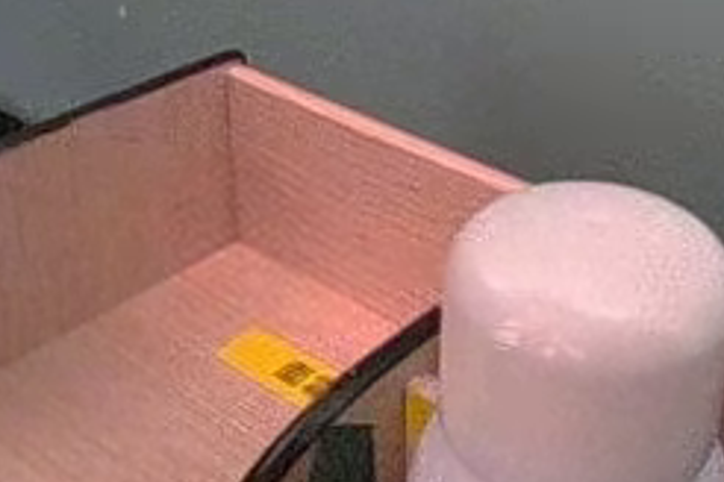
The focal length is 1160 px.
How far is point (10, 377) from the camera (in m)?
0.270
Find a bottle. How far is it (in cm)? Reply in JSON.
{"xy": [572, 480], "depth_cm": 13.3}
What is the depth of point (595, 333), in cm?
12.7
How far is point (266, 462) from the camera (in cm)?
19.3
